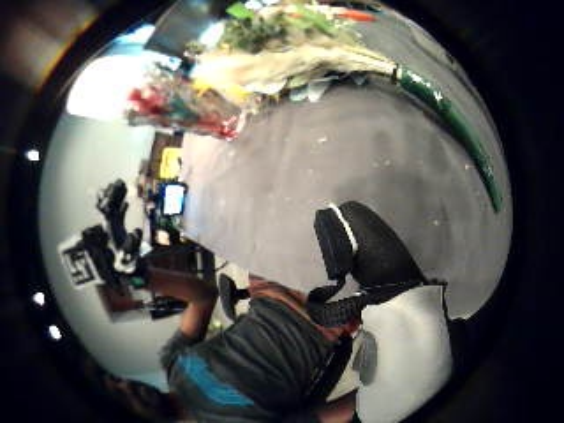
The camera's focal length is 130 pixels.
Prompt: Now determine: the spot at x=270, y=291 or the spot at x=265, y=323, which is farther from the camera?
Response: The spot at x=270, y=291.

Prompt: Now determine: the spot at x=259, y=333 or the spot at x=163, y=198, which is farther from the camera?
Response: The spot at x=163, y=198.

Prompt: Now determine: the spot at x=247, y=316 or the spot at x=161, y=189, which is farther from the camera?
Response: The spot at x=161, y=189.

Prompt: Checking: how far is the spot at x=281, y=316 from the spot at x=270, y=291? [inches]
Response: 3 inches.

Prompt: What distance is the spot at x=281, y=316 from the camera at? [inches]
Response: 12 inches.

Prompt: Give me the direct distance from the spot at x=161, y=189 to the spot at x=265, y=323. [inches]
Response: 22 inches.

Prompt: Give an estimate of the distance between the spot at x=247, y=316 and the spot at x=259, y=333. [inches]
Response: 3 inches.

